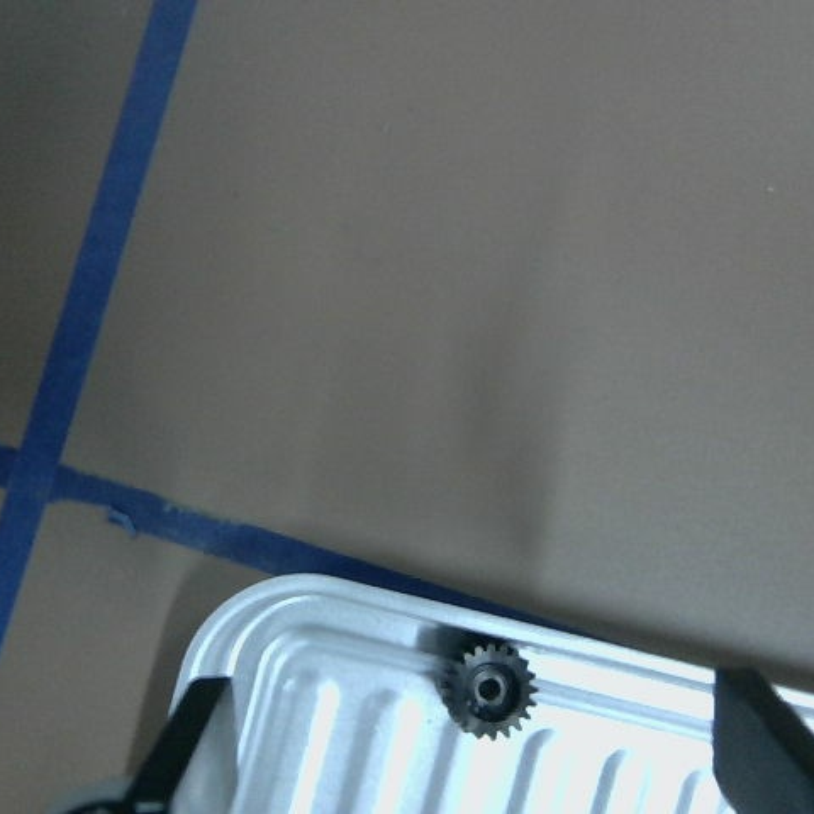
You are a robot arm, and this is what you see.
- the ribbed metal tray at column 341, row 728 vertical offset from gripper line, end-effector frame: Down by 24 mm
- gripper approach offset of the small grey bearing gear: 26 mm
- the ribbed metal tray forward distance from tips along the gripper's pointing direction: 29 mm
- sideways offset of the small grey bearing gear from fingertips: Right by 6 mm
